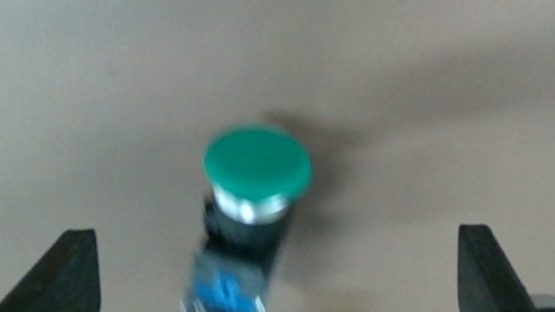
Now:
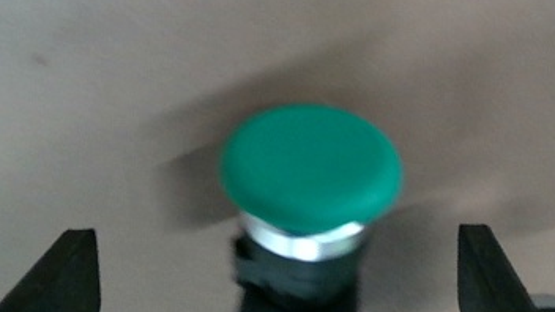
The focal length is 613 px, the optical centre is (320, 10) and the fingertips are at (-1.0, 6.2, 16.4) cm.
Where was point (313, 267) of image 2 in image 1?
[248, 227]
